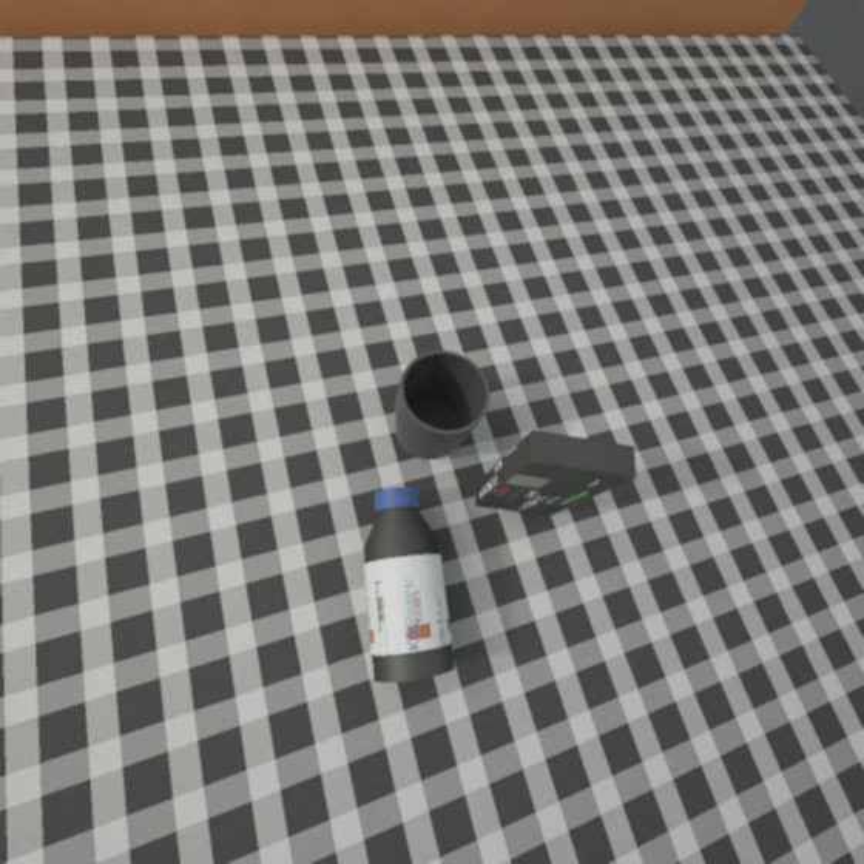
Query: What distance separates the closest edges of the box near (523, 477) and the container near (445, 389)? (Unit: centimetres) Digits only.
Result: 2.8
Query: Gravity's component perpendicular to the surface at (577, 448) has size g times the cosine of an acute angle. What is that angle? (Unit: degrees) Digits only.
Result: 0
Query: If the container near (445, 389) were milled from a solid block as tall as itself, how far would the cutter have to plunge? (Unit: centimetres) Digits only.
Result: 6.7
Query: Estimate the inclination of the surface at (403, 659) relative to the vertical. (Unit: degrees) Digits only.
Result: 71
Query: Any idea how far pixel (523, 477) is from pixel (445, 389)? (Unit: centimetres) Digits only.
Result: 11.6
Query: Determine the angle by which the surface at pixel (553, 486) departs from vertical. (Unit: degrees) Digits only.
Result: 0
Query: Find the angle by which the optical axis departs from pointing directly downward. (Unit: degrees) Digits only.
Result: 22
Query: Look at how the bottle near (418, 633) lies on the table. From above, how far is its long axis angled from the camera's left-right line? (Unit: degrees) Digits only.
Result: 83
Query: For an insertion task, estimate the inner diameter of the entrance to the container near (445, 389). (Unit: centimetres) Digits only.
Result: 5.7
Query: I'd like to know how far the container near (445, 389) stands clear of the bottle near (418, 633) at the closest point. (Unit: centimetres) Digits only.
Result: 2.9
